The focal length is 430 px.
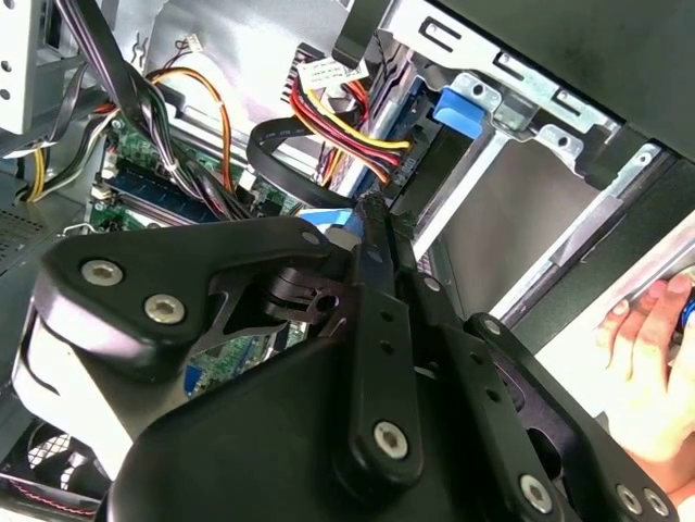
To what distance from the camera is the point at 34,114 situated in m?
0.215

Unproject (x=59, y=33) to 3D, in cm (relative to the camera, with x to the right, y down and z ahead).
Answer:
(-18.3, -14.4, 27.2)

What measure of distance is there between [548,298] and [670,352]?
0.853 feet

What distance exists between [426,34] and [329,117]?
46 millimetres

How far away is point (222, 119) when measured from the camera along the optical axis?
0.304 m

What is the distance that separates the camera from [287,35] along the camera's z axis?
0.275m

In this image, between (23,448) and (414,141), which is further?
(23,448)

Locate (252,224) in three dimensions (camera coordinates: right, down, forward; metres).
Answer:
(-0.023, -0.008, 0.105)

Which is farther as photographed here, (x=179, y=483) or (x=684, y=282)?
(x=684, y=282)

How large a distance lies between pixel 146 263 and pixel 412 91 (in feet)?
0.373

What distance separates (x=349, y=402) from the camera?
0.068 metres

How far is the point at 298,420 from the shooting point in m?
0.069

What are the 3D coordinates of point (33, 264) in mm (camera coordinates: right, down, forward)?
(-219, 4, 299)

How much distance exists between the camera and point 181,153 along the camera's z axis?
0.814 ft

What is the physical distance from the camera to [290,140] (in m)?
0.311

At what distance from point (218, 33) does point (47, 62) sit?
0.346ft

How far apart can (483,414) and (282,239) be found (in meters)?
0.060

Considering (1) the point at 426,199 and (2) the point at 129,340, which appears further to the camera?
(1) the point at 426,199

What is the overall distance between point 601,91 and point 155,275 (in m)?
0.130

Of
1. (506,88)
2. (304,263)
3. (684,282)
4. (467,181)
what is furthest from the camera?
(684,282)

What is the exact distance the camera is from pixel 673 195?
0.140 meters

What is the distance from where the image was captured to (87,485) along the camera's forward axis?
32.2 centimetres

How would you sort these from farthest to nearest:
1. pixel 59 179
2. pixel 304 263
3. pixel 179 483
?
pixel 59 179 > pixel 304 263 > pixel 179 483
